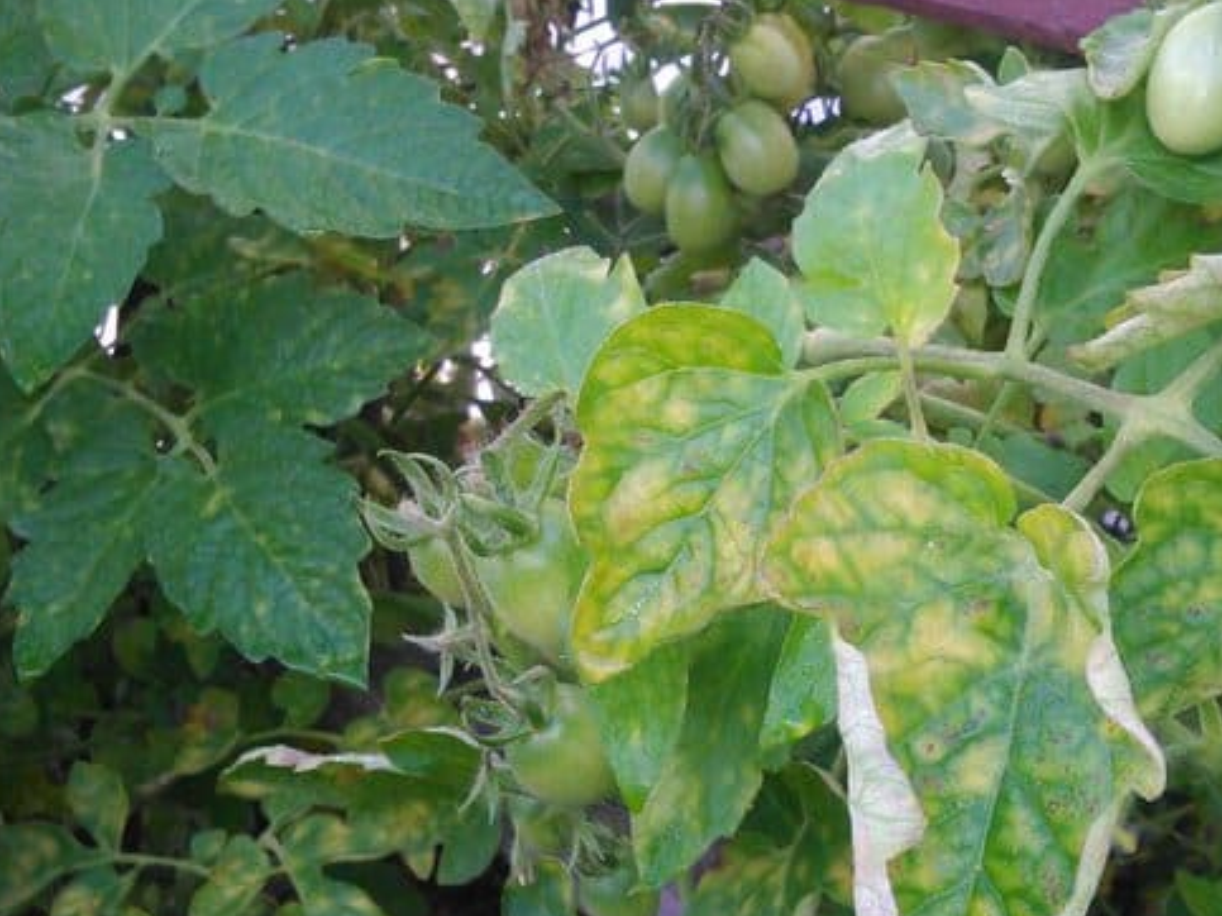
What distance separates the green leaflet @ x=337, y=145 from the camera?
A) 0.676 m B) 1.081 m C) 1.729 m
A
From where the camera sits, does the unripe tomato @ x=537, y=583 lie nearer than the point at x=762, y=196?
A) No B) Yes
B
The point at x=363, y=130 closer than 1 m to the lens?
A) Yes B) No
A
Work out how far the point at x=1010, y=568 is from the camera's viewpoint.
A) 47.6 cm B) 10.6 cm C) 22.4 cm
A
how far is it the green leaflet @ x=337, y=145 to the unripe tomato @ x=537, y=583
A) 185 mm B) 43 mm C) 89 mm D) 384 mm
A
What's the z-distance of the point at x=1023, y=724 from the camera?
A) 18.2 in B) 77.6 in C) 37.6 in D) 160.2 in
A
